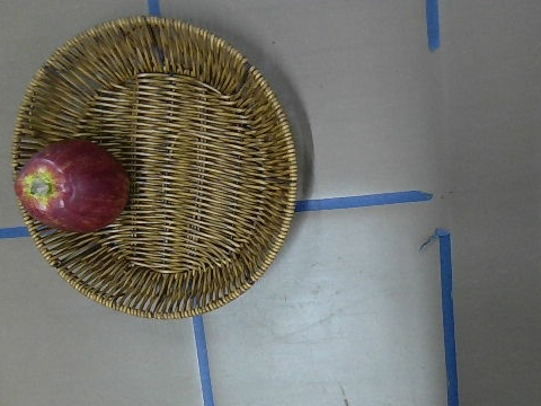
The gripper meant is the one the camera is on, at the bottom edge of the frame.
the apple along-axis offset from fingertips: 258 mm
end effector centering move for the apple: 229 mm left, 50 mm up
